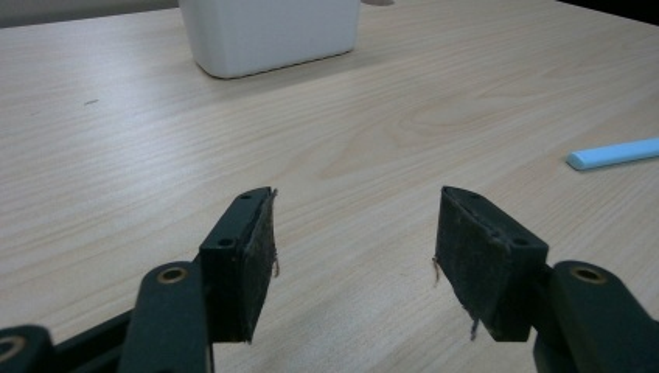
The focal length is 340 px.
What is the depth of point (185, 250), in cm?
14.5
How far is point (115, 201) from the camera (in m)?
0.164
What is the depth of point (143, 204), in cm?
16.4
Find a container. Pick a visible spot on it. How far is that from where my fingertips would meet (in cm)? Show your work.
Where the fingertips would meet: pixel (358, 209), depth ≈ 11.4 cm
Container: pixel (252, 36), depth ≈ 25.2 cm
Forward = object depth - fingertip depth = 25.2 - 11.4 = 13.8 cm
Right of the fingertips ≈ -6.7 cm
Down from the fingertips ≈ -12.0 cm
Straight-line distance = √(forward² + right² + down²) = √(13.8² + (-6.7)² + (-12.0)²) = 19.5 cm
